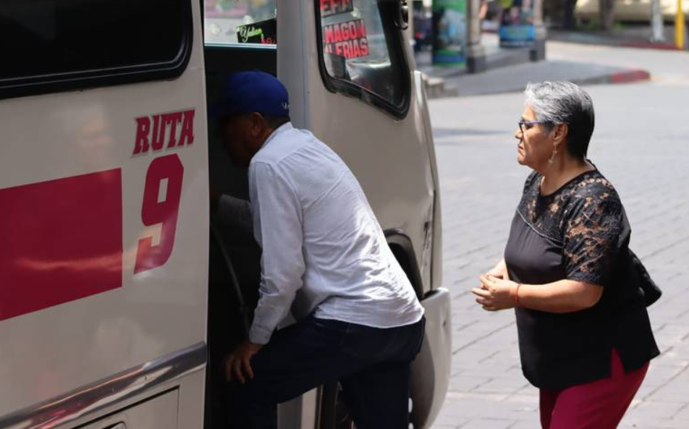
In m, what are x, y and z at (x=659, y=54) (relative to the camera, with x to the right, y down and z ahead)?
(8.04, -4.08, 61.55)

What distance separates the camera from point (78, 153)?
5695mm

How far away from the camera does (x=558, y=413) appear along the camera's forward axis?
7.34 metres

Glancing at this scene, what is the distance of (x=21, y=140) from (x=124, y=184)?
665 mm

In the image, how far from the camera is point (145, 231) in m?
6.16

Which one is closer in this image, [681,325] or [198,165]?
[198,165]

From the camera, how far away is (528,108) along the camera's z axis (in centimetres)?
718

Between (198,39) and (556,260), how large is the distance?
1.37 m

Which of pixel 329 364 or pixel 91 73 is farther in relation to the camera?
pixel 329 364

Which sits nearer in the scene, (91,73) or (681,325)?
(91,73)

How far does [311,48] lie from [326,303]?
3.45 feet

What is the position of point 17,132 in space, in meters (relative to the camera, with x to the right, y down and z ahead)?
(-0.72, -0.18, 5.34)

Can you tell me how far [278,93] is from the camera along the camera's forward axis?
6974 mm

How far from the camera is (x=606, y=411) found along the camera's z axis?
23.9 ft

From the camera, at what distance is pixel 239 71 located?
28.7 feet

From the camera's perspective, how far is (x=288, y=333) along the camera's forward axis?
7122mm

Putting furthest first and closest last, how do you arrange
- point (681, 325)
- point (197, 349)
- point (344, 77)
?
point (681, 325), point (344, 77), point (197, 349)

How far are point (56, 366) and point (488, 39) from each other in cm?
6014

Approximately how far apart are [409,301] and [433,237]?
232 centimetres

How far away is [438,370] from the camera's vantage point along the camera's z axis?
31.1ft

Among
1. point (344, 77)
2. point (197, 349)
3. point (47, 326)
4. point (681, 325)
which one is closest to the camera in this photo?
point (47, 326)

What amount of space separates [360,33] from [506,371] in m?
3.89

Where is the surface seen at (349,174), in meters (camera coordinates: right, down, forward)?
(0.02, -0.12, 7.08)
